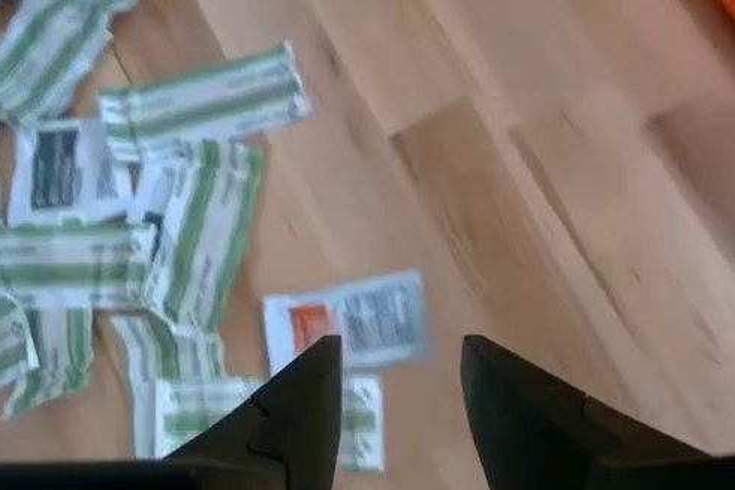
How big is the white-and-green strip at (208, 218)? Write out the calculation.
Real size ≈ 8.0 cm
Edges: (178, 332), (228, 144)
Apparent size = √((228 - 178)² + (332 - 144)²) = 195 px
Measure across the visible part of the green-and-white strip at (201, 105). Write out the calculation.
Real size ≈ 8.8 cm
Edges: (106, 130), (302, 80)
Apparent size = √((302 - 106)² + (130 - 80)²) = 202 px
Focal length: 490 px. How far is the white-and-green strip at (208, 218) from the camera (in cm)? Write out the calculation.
Depth = focal length × real size / apparent size = 490 × 8.0 / 195 = 20.1 cm
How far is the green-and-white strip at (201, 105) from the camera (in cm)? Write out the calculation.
Depth = focal length × real size / apparent size = 490 × 8.8 / 202 = 21.3 cm
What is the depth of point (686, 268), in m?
0.184
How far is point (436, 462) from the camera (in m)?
0.181
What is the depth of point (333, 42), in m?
0.210
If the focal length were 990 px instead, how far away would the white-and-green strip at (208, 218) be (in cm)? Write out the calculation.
Depth = focal length × real size / apparent size = 990 × 8.0 / 195 = 40.6 cm
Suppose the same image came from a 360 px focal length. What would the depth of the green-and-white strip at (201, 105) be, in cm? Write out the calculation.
Depth = focal length × real size / apparent size = 360 × 8.8 / 202 = 15.7 cm
